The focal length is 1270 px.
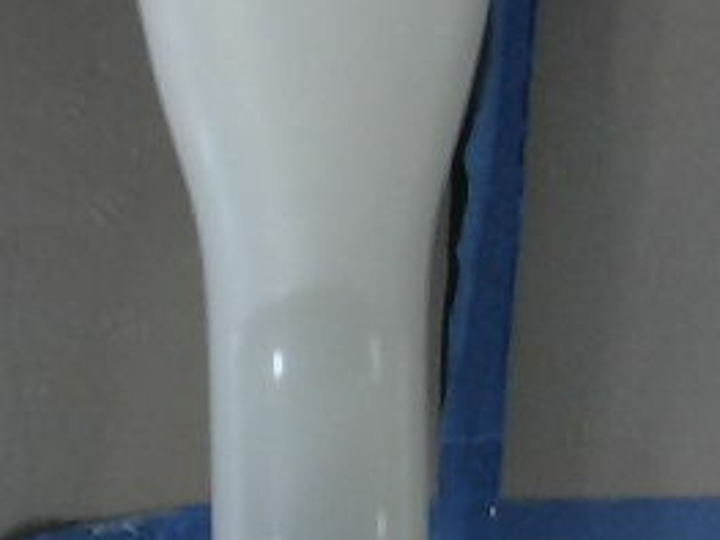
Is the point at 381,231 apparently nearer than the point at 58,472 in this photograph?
Yes

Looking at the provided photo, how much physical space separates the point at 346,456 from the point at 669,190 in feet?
0.251

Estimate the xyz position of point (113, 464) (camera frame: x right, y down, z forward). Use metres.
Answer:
(-0.037, 0.030, 0.190)

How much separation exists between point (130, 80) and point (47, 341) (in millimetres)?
40

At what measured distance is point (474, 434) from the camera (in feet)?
0.643

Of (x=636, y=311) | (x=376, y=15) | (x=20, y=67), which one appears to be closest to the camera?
(x=376, y=15)

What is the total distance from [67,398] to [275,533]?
0.062m

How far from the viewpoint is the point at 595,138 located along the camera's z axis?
18.4 centimetres

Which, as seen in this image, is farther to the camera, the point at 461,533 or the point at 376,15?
the point at 461,533

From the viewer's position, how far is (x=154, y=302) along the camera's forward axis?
183 millimetres

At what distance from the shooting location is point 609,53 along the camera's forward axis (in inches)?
7.10

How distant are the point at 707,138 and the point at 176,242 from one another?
0.253 feet

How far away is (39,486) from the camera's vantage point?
189 millimetres

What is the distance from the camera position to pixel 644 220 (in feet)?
0.620

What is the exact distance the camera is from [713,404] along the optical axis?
0.655ft

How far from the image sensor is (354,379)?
0.135 metres

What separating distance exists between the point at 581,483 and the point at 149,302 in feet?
0.240

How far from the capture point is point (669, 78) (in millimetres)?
183

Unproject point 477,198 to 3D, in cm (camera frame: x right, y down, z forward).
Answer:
(1.7, -1.0, 18.4)

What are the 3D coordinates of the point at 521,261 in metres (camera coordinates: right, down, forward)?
(0.023, -0.001, 0.188)

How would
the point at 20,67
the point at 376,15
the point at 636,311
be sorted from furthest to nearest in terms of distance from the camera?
the point at 636,311
the point at 20,67
the point at 376,15
